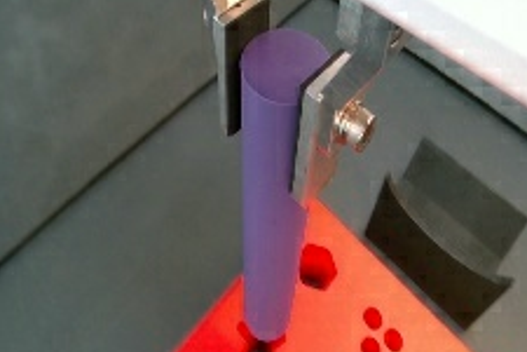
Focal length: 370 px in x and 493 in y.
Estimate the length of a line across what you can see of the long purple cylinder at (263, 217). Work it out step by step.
Actual span ≈ 15.2 cm
Edge pixels: (249, 328), (288, 28)
Apparent span = √((288 - 249)² + (328 - 28)²) = 303 px
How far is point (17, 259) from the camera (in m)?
0.371
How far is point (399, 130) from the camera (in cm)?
45.0
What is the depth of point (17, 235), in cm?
36.8
